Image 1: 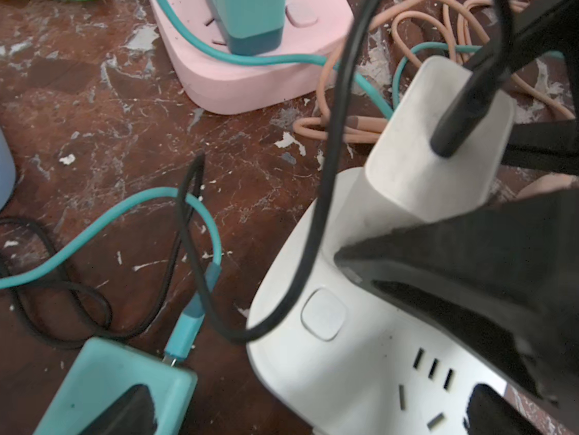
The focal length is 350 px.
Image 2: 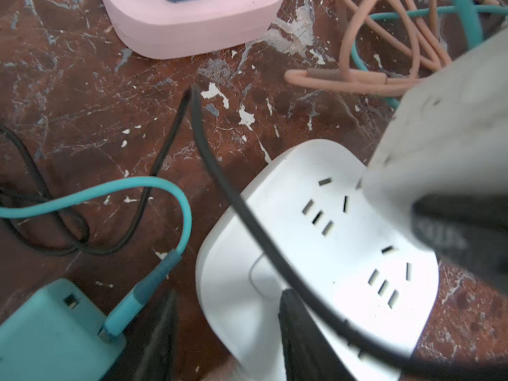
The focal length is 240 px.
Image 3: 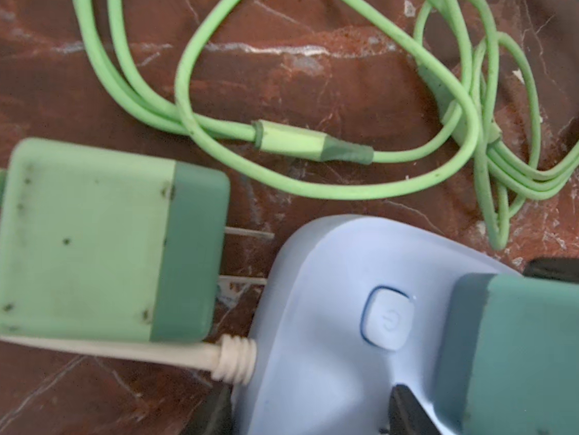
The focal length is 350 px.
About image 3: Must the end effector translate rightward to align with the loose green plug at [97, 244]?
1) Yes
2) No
2
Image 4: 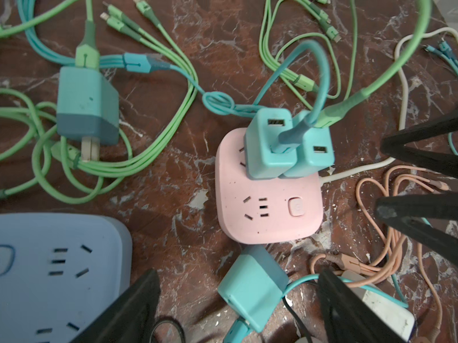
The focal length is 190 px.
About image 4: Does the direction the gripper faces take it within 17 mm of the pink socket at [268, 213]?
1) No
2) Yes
1
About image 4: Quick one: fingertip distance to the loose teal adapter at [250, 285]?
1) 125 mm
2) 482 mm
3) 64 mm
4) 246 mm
3
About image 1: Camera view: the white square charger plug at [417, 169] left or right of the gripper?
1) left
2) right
2
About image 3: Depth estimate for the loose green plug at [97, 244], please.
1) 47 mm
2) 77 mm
2
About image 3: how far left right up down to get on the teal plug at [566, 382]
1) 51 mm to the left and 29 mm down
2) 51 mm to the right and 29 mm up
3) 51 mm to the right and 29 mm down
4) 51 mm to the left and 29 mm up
2
